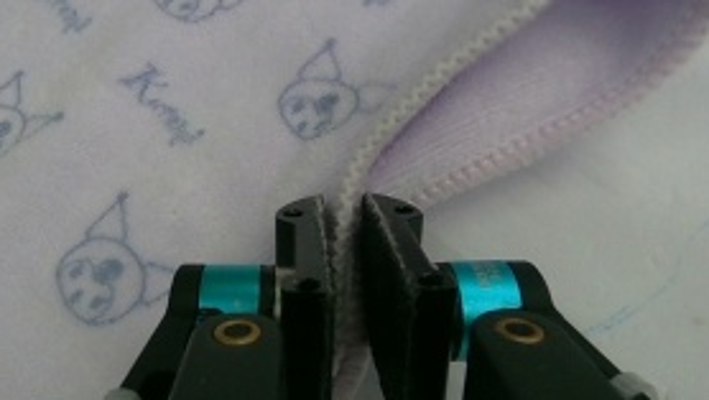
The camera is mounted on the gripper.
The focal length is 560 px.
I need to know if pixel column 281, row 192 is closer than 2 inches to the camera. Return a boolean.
False

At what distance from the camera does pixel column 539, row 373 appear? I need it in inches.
2.5 inches.

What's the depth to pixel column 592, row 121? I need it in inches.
4.2 inches.

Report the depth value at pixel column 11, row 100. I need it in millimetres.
132 millimetres.

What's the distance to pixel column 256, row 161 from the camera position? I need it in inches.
4.4 inches.

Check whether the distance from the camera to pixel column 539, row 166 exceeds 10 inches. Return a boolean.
False

